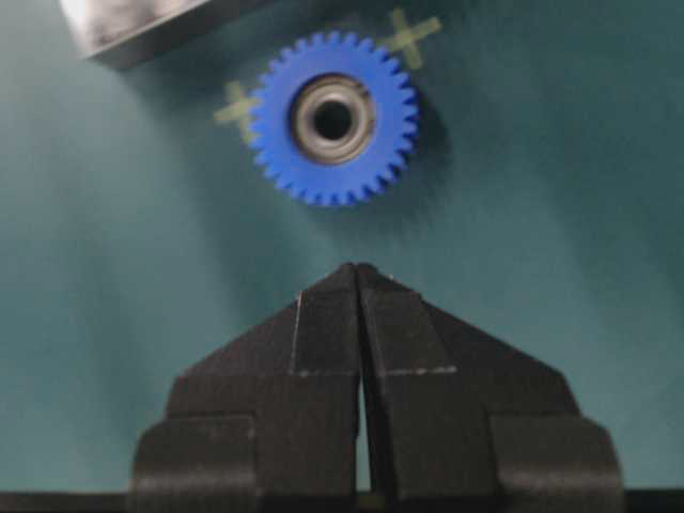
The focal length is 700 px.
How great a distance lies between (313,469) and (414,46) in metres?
0.219

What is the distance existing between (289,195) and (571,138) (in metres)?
0.109

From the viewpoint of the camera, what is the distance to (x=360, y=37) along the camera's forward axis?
10.61 inches

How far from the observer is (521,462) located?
0.078m

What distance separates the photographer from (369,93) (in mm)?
253

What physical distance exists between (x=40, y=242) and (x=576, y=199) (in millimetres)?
220

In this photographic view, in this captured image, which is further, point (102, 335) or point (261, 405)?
point (102, 335)

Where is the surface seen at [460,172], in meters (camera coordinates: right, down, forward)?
(0.046, -0.036, 0.263)

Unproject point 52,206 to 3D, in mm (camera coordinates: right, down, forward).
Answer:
(-121, -26, 296)

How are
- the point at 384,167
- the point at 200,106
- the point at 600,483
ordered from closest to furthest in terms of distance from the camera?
the point at 600,483 → the point at 384,167 → the point at 200,106

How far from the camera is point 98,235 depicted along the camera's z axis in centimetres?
29.2

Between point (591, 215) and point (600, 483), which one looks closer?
point (600, 483)

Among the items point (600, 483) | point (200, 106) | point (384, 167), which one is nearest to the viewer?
point (600, 483)

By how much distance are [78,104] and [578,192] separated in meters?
0.205

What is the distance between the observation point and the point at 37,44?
0.969 ft

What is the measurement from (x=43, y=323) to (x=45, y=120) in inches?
3.42

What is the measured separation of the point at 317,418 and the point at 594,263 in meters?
0.198

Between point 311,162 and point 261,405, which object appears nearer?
point 261,405

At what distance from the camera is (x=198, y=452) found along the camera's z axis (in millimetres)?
79

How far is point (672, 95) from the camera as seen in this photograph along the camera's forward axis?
24.8cm

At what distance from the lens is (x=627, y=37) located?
25.0cm

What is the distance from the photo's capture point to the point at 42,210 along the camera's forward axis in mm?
297

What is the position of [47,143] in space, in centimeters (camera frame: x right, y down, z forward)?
(-12.3, -5.2, 29.5)
